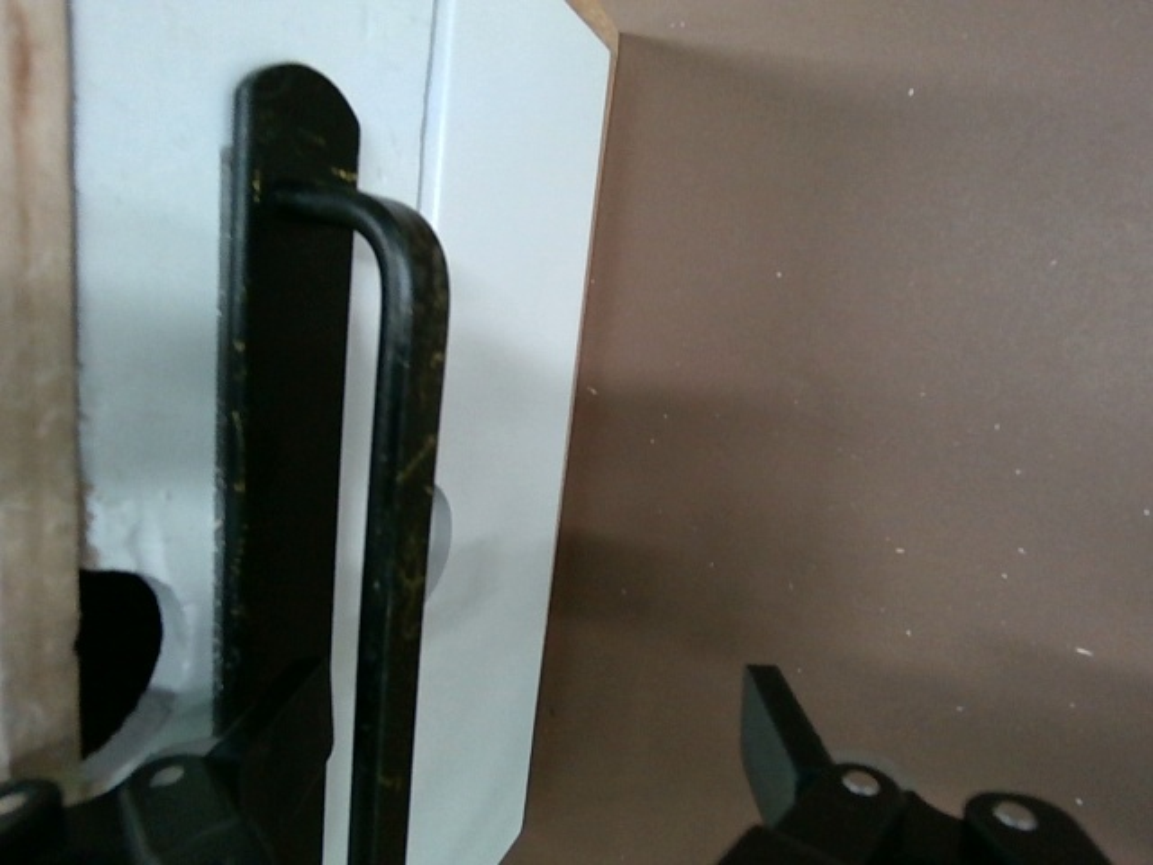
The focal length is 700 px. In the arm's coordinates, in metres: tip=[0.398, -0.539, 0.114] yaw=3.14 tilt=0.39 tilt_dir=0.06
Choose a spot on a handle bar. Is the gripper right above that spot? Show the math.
Handle bar: pixel (406, 543)
Spot straight below the gripper: (675, 561)
Gap right in the image ≈ -0.004 m
Gap up in the image ≈ 0.049 m
Image right, in the arm's axes = (cos(yaw), sin(yaw)) = (cos(3.14), sin(3.14)) = (-1.000, 0.002)
Image up, in the arm's axes = (-sin(yaw), cos(yaw)) = (-0.002, -1.000)
Move = gap right · image right + gap up · image up = -0.004 · (-1.000, 0.002) + 0.049 · (-0.002, -1.000) = (0.004, -0.049) m
Target = tip + move = (0.398, -0.539) + (0.004, -0.049) = (0.402, -0.588) m
Distance to move = √(0.004² + (-0.049)²) = 0.049 m
Lined up (within 0.02 m)? 0.049 ≥ 0.02, so no
